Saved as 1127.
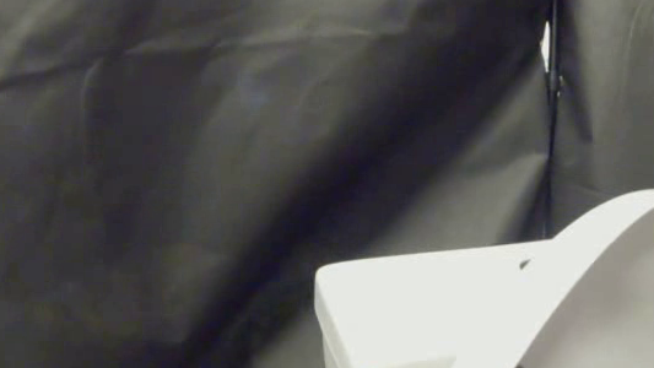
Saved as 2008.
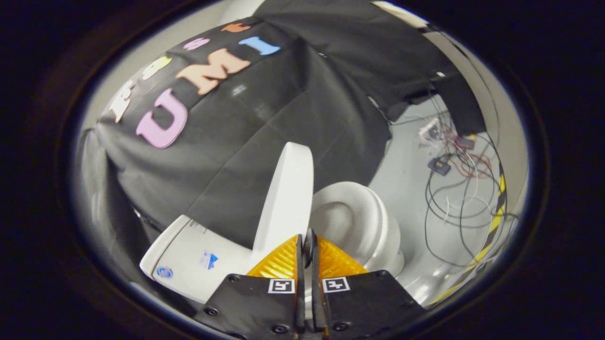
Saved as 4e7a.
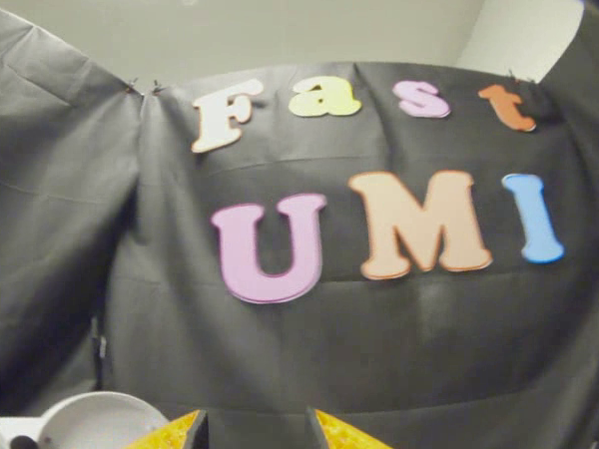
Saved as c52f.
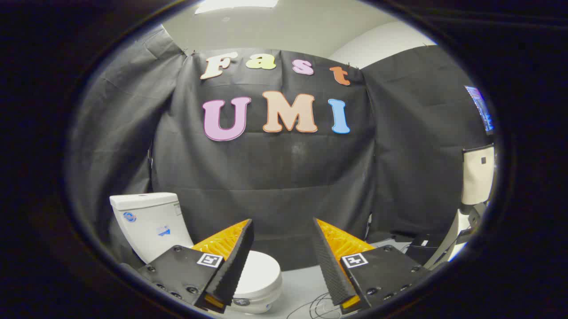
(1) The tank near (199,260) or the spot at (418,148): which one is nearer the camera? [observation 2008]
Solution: The tank near (199,260)
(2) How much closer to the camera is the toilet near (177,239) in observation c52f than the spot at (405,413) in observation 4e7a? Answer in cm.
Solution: 20.6 centimeters
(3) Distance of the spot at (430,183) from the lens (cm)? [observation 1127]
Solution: 45.3 centimeters
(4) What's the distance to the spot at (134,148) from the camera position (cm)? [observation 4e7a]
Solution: 103.8 centimeters
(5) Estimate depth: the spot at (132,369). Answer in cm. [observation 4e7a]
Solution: 66.9 centimeters
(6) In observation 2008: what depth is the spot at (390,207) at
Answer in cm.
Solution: 54.7 centimeters
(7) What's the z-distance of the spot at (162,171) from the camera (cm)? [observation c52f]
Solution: 60.9 centimeters
